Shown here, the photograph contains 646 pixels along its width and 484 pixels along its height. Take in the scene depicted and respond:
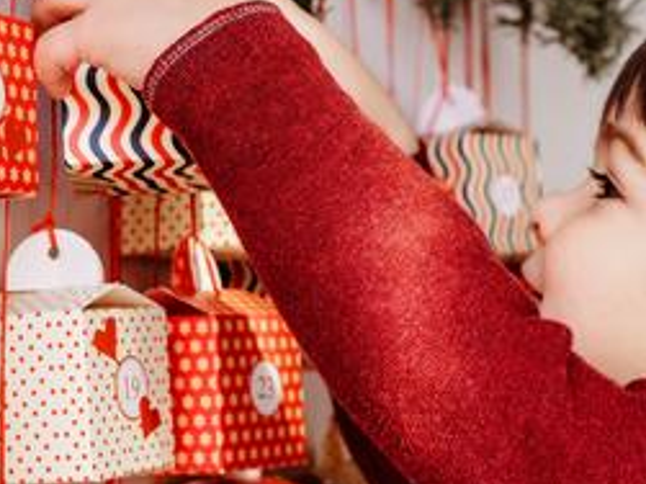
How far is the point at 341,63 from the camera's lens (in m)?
0.73

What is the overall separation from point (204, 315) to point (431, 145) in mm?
224

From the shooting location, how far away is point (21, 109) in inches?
23.9

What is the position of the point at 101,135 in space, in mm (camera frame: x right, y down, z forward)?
(-78, -38, 638)

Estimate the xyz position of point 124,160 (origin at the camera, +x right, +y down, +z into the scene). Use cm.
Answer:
(-7, -3, 64)

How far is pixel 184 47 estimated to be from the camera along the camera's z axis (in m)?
0.58

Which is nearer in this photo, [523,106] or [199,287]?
[199,287]

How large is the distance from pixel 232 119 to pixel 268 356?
16cm

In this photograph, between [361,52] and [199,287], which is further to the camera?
[361,52]

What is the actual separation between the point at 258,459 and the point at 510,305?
17 centimetres

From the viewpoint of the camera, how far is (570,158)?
122cm

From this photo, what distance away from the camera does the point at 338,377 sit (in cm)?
56

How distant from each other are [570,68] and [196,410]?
23.8 inches

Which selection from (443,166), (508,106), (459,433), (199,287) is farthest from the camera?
(508,106)

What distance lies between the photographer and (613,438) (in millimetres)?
567

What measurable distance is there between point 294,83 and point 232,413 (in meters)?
0.16

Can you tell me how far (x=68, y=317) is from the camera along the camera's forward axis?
62 centimetres

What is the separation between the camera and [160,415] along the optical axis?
2.19ft

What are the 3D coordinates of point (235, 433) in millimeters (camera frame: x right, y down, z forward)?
(-33, 74, 681)

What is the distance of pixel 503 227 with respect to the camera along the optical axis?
861mm

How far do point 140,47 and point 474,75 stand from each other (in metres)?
0.50

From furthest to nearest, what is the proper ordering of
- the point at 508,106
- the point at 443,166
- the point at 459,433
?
the point at 508,106, the point at 443,166, the point at 459,433

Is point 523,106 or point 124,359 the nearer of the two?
point 124,359
